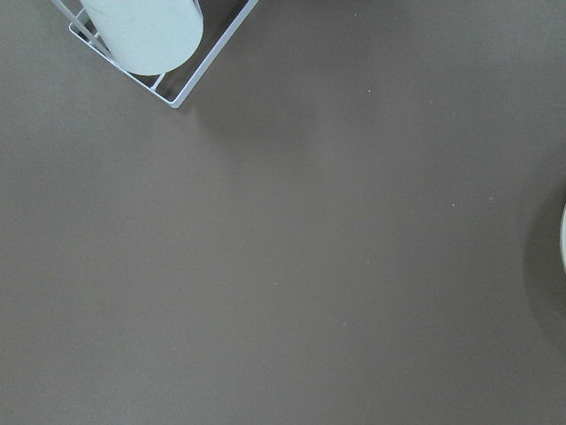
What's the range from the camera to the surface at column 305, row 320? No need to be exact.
15 inches
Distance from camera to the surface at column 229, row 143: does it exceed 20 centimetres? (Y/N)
Y
